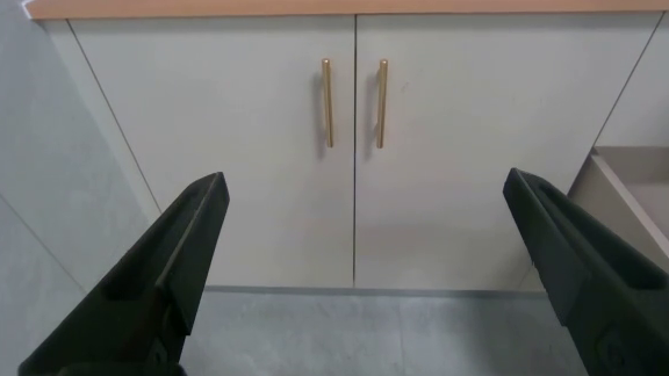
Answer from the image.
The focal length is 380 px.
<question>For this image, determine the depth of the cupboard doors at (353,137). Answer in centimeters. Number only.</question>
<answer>63.5</answer>
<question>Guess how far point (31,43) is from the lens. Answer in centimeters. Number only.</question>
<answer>52.3</answer>
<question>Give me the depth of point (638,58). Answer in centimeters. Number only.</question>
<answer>52.2</answer>
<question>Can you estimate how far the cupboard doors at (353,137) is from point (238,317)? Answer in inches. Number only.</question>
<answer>24.9</answer>
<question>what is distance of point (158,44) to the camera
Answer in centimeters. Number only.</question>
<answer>54.6</answer>
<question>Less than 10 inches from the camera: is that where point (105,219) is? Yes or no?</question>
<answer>no</answer>
